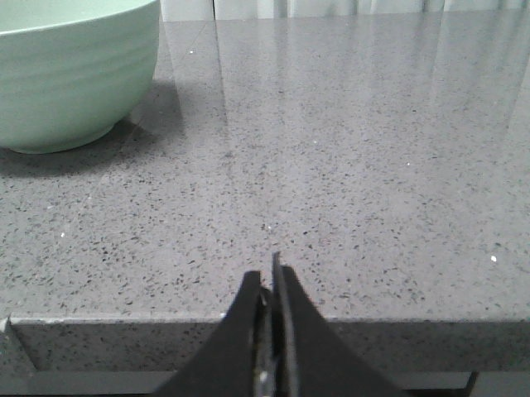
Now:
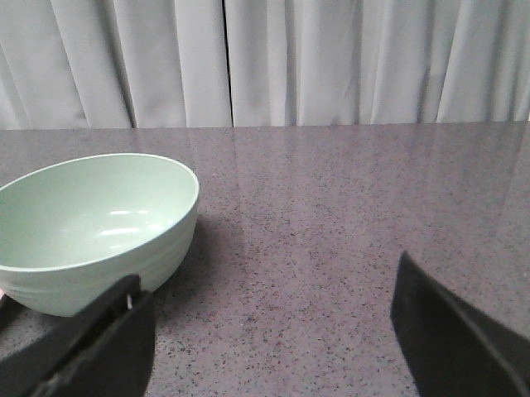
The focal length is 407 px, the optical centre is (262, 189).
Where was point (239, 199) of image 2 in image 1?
[219, 69]
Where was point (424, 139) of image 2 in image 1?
[431, 22]
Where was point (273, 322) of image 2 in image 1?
[256, 157]
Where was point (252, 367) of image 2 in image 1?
[228, 193]
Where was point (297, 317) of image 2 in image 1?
[285, 152]
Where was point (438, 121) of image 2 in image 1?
[445, 9]
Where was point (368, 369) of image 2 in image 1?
[372, 190]
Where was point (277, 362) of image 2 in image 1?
[260, 188]
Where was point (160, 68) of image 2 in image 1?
out of view
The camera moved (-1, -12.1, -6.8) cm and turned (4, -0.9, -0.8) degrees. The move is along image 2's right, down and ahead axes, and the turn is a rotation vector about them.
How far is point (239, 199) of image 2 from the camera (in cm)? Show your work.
Match in image 1: (219, 69)
Lens distortion: small
Corrected for the turn = (219, 69) rotated by (-4, 0.9, 0.8) degrees = (228, 99)
Shift in y = 99 - 199 = -100 px
Pixels from centre = 99 - 189 = -90 px
Depth = (focal length * move down - pixels from centre * move ahead) / shift = (407 * (-12.1) - (-90) * (-6.8)) / (-100) = (-4924.7 - 612) / (-100) = -5536.7 / (-100) = 55.4 cm
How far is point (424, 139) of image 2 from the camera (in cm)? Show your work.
Match in image 1: (431, 22)
Lens distortion: small
Corrected for the turn = (431, 22) rotated by (-4, 0.9, 0.8) degrees = (436, 56)
Shift in y = 56 - 139 = -83 px
Pixels from centre = 56 - 189 = -133 px
Depth = (focal length * move down - pixels from centre * move ahead) / shift = (407 * (-12.1) - (-133) * (-6.8)) / (-83) = (-4924.7 - 904.4) / (-83) = -5829.1 / (-83) = 70.2 cm
